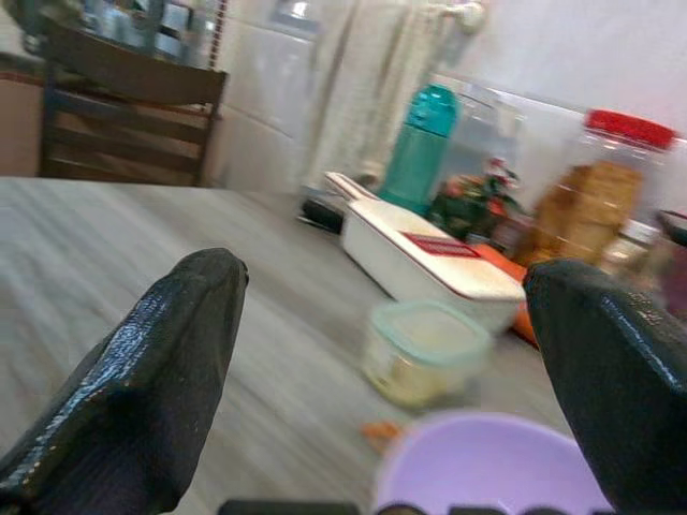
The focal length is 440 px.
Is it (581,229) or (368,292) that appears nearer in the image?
(368,292)

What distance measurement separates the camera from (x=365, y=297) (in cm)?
43.7

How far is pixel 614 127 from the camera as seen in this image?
0.550m

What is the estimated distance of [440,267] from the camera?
396mm

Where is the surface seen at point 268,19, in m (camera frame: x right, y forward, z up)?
(-0.201, 1.152, 0.618)

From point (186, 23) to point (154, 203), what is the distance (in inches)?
37.99

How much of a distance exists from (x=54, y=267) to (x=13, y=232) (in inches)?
2.45

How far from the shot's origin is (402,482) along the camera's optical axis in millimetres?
156

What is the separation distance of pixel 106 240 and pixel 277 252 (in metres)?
0.165

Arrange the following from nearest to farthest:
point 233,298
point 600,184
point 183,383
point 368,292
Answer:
point 183,383
point 233,298
point 368,292
point 600,184

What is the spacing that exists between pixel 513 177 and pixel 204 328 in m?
0.638

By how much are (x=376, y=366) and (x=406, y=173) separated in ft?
1.278

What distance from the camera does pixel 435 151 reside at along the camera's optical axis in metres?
0.612

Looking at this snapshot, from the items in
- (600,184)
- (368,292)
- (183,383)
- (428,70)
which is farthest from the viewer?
(428,70)

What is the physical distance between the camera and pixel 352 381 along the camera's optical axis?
11.94 inches

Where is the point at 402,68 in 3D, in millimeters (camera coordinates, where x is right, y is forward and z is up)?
(107, 811, 344)

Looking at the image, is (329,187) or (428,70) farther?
(428,70)

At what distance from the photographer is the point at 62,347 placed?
246 millimetres

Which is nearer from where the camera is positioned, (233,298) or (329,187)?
(233,298)

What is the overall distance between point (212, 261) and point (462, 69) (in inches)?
30.60

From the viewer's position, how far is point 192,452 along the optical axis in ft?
0.244

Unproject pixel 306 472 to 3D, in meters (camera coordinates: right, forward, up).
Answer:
(-0.019, 0.221, -0.111)

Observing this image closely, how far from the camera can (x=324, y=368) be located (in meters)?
0.307
